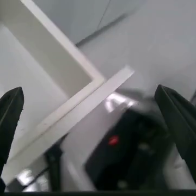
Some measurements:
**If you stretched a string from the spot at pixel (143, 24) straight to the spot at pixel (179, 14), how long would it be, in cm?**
20.1 cm.

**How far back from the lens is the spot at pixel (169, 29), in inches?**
42.5 in.

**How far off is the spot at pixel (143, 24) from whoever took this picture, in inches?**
44.0 in.

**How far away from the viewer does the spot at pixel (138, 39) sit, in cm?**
110.0 cm.

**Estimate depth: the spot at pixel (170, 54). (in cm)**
110.7 cm.

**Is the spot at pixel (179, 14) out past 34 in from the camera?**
Yes.

